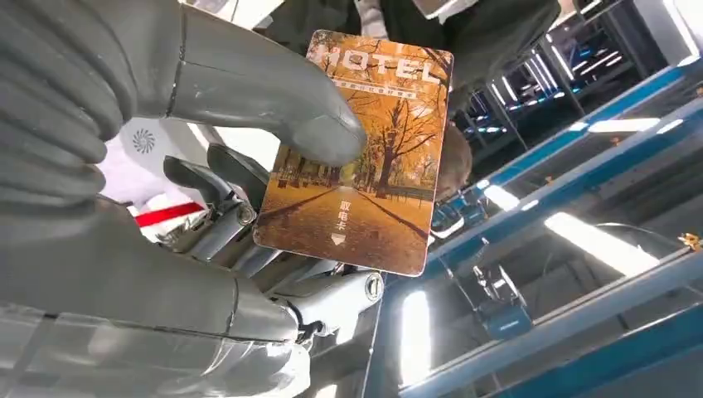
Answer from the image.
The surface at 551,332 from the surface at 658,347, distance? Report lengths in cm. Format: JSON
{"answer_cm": 48.8}
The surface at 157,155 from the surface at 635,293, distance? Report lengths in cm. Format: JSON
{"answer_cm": 253.6}
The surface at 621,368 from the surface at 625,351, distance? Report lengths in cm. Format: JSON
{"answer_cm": 8.9}
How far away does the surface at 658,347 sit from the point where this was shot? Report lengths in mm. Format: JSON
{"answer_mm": 1749}
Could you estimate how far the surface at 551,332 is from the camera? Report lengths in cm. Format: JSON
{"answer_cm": 210.8}
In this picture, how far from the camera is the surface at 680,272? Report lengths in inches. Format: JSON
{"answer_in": 77.4}
